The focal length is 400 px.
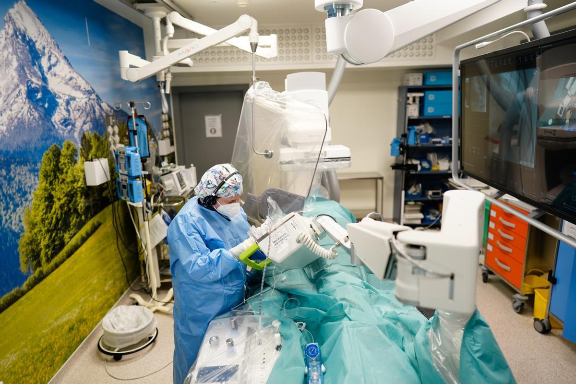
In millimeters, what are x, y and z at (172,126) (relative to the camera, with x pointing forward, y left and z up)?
(5168, 1509, 863)

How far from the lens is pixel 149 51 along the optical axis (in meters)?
4.60

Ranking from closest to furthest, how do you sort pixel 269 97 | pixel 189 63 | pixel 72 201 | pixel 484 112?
1. pixel 484 112
2. pixel 269 97
3. pixel 72 201
4. pixel 189 63

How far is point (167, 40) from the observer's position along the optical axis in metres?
3.38

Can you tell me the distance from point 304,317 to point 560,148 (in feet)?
3.74

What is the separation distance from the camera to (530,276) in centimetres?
347

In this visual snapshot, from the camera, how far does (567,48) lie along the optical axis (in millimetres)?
1305

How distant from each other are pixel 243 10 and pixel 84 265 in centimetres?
283

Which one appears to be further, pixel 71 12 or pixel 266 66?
pixel 266 66

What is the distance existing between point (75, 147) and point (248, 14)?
7.53ft

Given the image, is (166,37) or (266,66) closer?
(166,37)

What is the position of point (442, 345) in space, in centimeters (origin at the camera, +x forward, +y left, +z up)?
(130, -51, -51)

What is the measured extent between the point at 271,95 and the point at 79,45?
5.78 feet

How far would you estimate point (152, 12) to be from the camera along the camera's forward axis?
3.62 meters

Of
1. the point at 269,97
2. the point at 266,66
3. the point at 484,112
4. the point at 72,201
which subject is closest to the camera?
the point at 484,112

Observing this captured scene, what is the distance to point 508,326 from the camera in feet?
10.5

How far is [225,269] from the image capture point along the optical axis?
1.79 meters

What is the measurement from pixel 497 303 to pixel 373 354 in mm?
2734

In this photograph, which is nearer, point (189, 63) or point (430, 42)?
point (189, 63)

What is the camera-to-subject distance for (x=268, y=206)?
2068 mm

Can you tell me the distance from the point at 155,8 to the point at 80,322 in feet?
8.98

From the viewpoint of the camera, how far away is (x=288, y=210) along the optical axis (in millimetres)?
2207

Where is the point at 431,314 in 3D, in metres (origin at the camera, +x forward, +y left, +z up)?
(2.02, -0.73, -0.62)
